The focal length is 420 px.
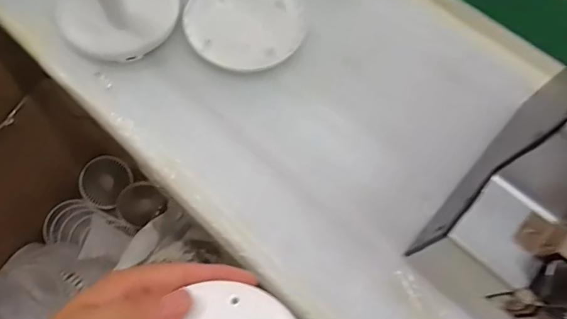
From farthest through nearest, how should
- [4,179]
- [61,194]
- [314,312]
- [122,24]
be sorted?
[61,194]
[4,179]
[122,24]
[314,312]

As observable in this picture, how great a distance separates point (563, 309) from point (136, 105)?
0.328 metres

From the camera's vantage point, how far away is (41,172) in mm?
828

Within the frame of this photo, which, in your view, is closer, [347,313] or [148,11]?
[347,313]

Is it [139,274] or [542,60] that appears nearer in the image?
[139,274]

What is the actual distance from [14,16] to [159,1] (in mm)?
148

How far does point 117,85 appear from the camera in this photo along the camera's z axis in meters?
0.362

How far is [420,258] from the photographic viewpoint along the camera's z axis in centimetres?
32.1

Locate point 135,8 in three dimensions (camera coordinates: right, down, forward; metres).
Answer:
(-0.133, -0.136, 0.367)

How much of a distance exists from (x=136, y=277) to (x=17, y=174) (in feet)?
2.225

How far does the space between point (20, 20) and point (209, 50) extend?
7.59 inches

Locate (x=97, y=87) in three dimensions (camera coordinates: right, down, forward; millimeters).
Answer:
(-164, -63, 359)

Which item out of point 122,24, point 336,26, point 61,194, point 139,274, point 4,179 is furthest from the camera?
point 61,194

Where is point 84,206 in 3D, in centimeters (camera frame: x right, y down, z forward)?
(-49.0, 11.4, 100.3)

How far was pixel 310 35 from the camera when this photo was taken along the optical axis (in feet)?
1.275

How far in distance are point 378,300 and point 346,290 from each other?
0.078ft

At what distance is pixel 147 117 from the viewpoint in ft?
1.156

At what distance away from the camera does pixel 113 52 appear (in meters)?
0.365

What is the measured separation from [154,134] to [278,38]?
14.3cm

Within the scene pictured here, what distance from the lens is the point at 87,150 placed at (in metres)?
0.989

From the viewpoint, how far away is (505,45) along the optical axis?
0.390 meters

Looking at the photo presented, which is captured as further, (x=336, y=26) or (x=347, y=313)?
(x=336, y=26)

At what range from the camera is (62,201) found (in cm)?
96.8
